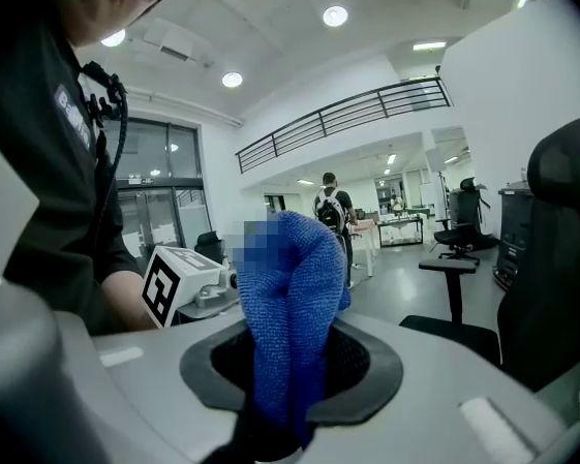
Operator: Give me the direct distance from the point at [153, 232] to the point at [162, 209].
1) 0.9m 2) 1.3m 3) 0.6m 4) 1.8m
Robot: 3)
Operator: Give me the direct distance from the point at [361, 282] to the point at [218, 134].
1) 11.5m 2) 5.9m
Robot: 2)
Operator: Give me the direct distance from the point at [311, 95] to the point at [165, 126].
1) 4.3m 2) 2.0m
Robot: 1)
Operator: The point at [165, 126] — depth?
1) 3.4m 2) 1.9m
Robot: 1)
